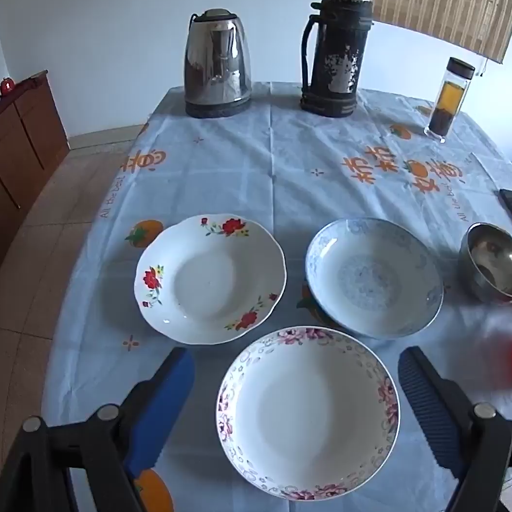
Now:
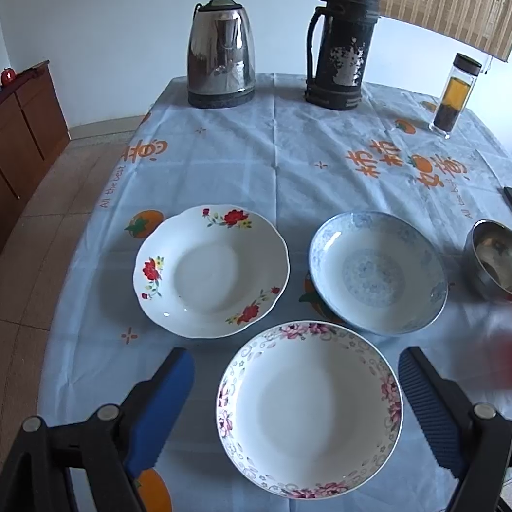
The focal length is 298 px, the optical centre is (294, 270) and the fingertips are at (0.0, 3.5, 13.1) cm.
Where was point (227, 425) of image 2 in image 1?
[227, 429]
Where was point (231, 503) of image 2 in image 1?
[231, 505]
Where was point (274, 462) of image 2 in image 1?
[274, 464]
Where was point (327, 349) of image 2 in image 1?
[324, 353]
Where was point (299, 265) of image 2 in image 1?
[296, 271]
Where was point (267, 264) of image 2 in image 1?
[264, 271]
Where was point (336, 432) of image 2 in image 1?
[334, 435]
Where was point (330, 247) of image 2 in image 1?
[326, 254]
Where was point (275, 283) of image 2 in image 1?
[272, 290]
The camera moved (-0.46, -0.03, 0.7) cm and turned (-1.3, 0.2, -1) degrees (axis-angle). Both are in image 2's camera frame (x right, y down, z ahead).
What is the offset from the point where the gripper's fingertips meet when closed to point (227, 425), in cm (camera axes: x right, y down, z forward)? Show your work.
In image 1: (227, 429)
Lens distortion: too large to triangulate
Depth ≈ 23.6 cm
Right of the camera ≈ -6.0 cm
Down from the camera ≈ 13.9 cm
Offset = (right, down, depth) - fingertips = (-6.0, 13.9, 23.6) - (0.0, 3.5, 13.1) = (-6.0, 10.4, 10.5) cm
If I closed now, would that point be between the fingertips? no
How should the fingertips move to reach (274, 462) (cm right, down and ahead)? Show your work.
In image 1: (274, 464)
Lens distortion: too large to triangulate
Depth ≈ 23.4 cm
Right of the camera ≈ -1.9 cm
Down from the camera ≈ 17.7 cm
Offset = (right, down, depth) - fingertips = (-1.9, 17.7, 23.4) - (0.0, 3.5, 13.1) = (-1.9, 14.2, 10.3) cm
If I closed now, would that point be between the fingertips? no
